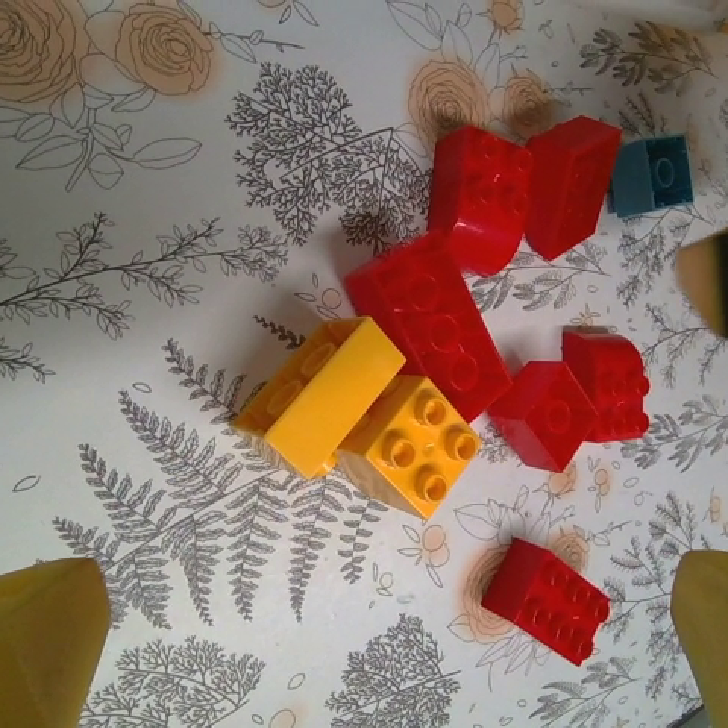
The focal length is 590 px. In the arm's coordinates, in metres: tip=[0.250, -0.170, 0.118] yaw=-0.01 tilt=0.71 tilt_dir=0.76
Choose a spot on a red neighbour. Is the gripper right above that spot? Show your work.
Red neighbour: pixel (480, 182)
Spot straight below the gripper: (209, 483)
Offset right in the picture ≈ 0.089 m
Offset up in the picture ≈ 0.101 m
Picture right, in the arm's axes = (cos(yaw), sin(yaw)) = (cos(-0.01), sin(-0.01)) = (1.000, -0.010)
Picture up, in the arm's axes = (-sin(yaw), cos(yaw)) = (0.010, 1.000)
Move = offset right × picture right + offset up × picture up = 0.089 × (1.000, -0.010) + 0.101 × (0.010, 1.000) = (0.090, 0.100) m
Goal = tip + move = (0.250, -0.170) + (0.090, 0.100) = (0.340, -0.070) m
Distance to move = √(0.090² + 0.100²) = 0.135 m
Lined up (within 0.02 m)? 0.135 ≥ 0.02, so no
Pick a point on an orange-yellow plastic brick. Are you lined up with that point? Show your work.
Orange-yellow plastic brick: pixel (310, 405)
Spot straight below the gripper: (209, 483)
Offset right in the picture ≈ 0.019 m
Offset up in the picture ≈ 0.025 m
Picture right, in the arm's axes = (cos(yaw), sin(yaw)) = (cos(-0.01), sin(-0.01)) = (1.000, -0.010)
Picture up, in the arm's axes = (-sin(yaw), cos(yaw)) = (0.010, 1.000)
Move = offset right × picture right + offset up × picture up = 0.019 × (1.000, -0.010) + 0.025 × (0.010, 1.000) = (0.019, 0.025) m
Goal = tip + move = (0.250, -0.170) + (0.019, 0.025) = (0.269, -0.145) m
Distance to move = √(0.019² + 0.025²) = 0.031 m
Lined up (within 0.02 m)? 0.031 ≥ 0.02, so no
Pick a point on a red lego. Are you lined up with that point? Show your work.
Red lego: pixel (536, 592)
Spot straight below the gripper: (209, 483)
Offset right in the picture ≈ 0.122 m
Offset up in the picture ≈ -0.052 m
Picture right, in the arm's axes = (cos(yaw), sin(yaw)) = (cos(-0.01), sin(-0.01)) = (1.000, -0.010)
Picture up, in the arm's axes = (-sin(yaw), cos(yaw)) = (0.010, 1.000)
Move = offset right × picture right + offset up × picture up = 0.122 × (1.000, -0.010) + (-0.052) × (0.010, 1.000) = (0.121, -0.053) m
Goal = tip + move = (0.250, -0.170) + (0.121, -0.053) = (0.371, -0.223) m
Distance to move = √(0.121² + (-0.053)²) = 0.132 m
Lined up (within 0.02 m)? 0.132 ≥ 0.02, so no
